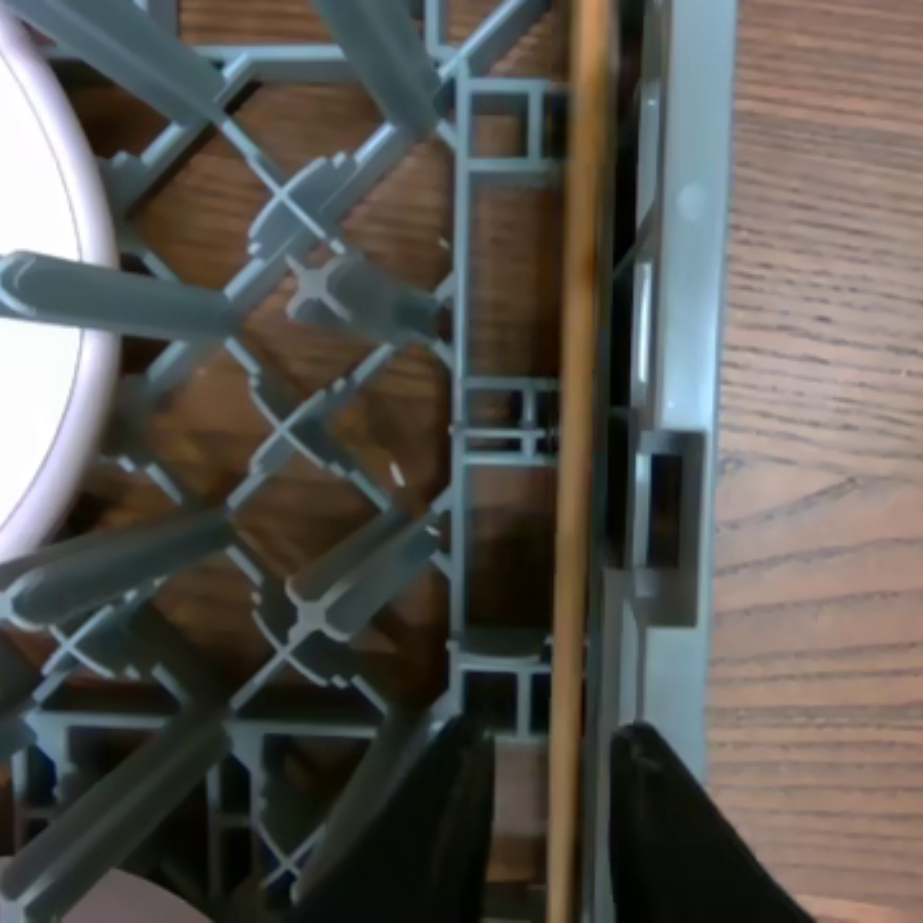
With 36 mm more along my pointing direction, would I still be short of the rack near <680, 257>?
Answer: yes
Tell me the sideways offset of the rack near <680, 257> relative to the end effector. Measure in mm. Reply in plain English.
Answer: Roughly 19 mm right.
How far above or below the gripper's pointing line is the rack near <680, 257> in the wrist camera image (mm)? Reply in plain English.
Answer: Shift 46 mm up to line up.
